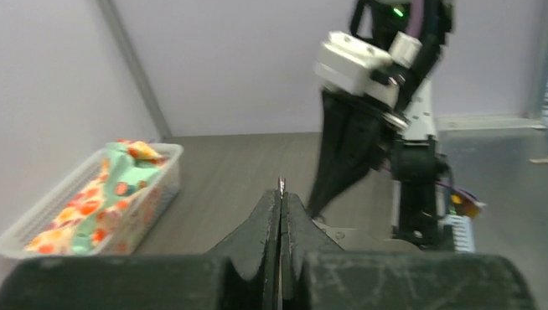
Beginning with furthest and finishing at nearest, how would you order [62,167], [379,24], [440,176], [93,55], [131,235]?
[93,55], [62,167], [131,235], [440,176], [379,24]

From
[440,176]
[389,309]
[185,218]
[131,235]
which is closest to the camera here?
[389,309]

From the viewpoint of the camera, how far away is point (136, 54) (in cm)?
104.3

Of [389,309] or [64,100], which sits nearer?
[389,309]

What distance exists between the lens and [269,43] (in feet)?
2.95

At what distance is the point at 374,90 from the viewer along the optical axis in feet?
0.91

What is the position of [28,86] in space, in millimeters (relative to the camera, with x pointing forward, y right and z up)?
(790, -530, 148)

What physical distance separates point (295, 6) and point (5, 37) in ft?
2.01

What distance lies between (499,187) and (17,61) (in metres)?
1.00

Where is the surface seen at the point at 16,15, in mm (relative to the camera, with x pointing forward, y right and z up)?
(769, -542, 294)

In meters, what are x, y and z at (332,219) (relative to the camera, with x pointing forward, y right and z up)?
(0.698, 0.113, -0.124)

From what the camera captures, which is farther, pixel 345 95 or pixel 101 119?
pixel 101 119

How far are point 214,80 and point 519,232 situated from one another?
0.79 meters

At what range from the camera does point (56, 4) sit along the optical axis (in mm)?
853

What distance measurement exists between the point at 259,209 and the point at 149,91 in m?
1.07

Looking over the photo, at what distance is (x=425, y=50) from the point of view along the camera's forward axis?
319 millimetres

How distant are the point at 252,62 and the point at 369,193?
45.7 centimetres

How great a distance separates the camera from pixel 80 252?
2.024 ft

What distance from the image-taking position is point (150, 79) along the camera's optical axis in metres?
1.08

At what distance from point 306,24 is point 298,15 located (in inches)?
1.07

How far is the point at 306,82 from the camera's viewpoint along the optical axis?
3.082 ft

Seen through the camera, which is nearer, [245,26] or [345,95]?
[345,95]

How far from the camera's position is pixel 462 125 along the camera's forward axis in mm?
831
